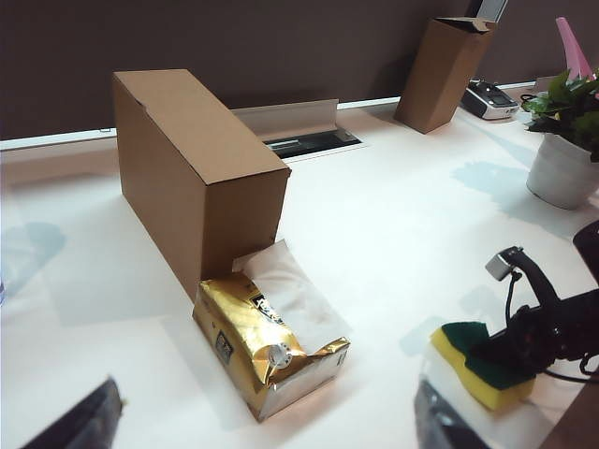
Along the camera's optical axis, how much farther is the potted plant at [567, 140] than the surface at [137, 282]?
(1) 55.6 cm
(2) 19.1 cm
(3) 94.8 cm
(4) 32.6 cm
Answer: (4)
Along the camera's optical axis, how much farther is the sponge at [474, 370] than the pack at [272, 347]?
(1) 9.1 cm
(2) 42.4 cm
(3) 15.2 cm
(4) 25.3 cm
Answer: (1)
Along the camera's optical axis, how much farther is the surface at [484, 155] than the surface at [141, 364]?
(1) 60.6 cm
(2) 33.6 cm
Answer: (1)
Along the camera's optical axis, how much farther is the surface at [317, 87] than the surface at [36, 51]?
(1) 36.3 cm
(2) 18.2 cm
(3) 51.2 cm
(4) 25.7 cm
Answer: (1)
